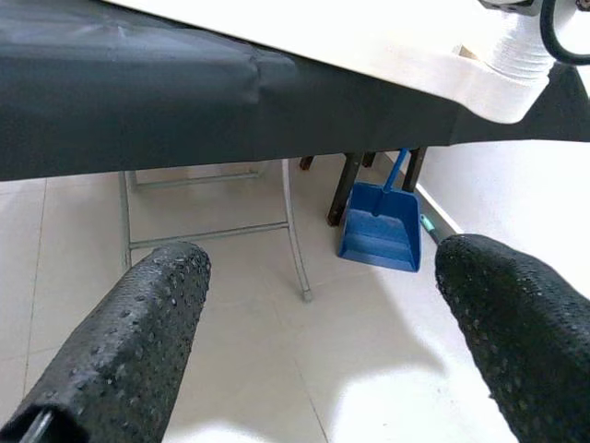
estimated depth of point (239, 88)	30.8 cm
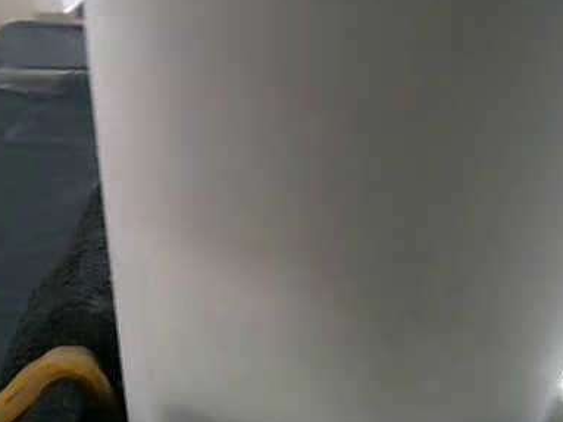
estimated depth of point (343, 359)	6.1 cm
